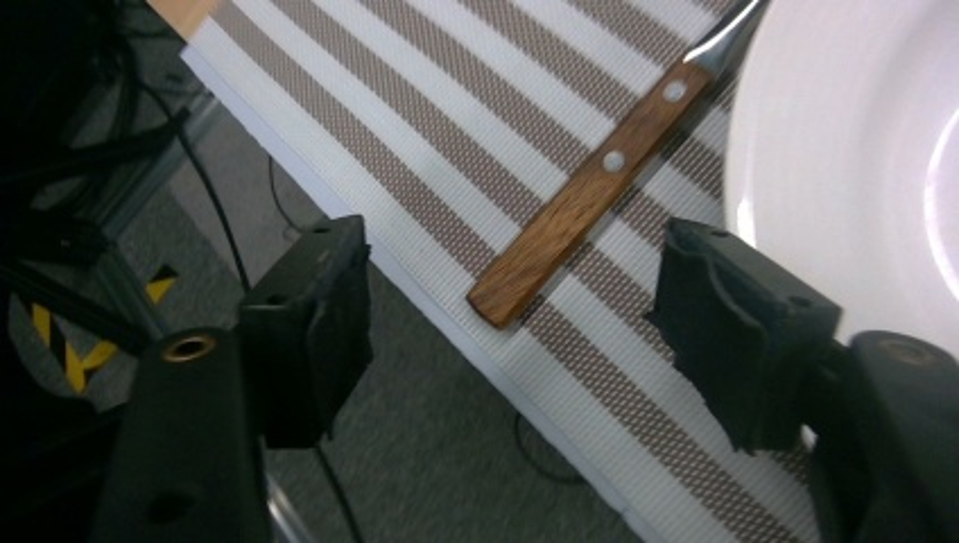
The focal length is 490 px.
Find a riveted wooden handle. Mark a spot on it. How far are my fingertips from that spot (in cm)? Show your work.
Where the fingertips would meet: at (523, 280), depth ~ 11.2 cm
Riveted wooden handle: at (510, 281), depth ~ 15.4 cm
Forward = object depth - fingertip depth = 15.4 - 11.2 = 4.2 cm
Right of the fingertips ~ 0.0 cm
Down from the fingertips ~ 0.1 cm
Straight-line distance = sqrt(forward**2 + right**2 + down**2) = sqrt(4.2**2 + 0.0**2 + 0.1**2) = 4.2 cm
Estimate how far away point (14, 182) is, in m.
0.958
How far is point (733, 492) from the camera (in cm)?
13.2
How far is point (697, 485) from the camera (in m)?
0.135
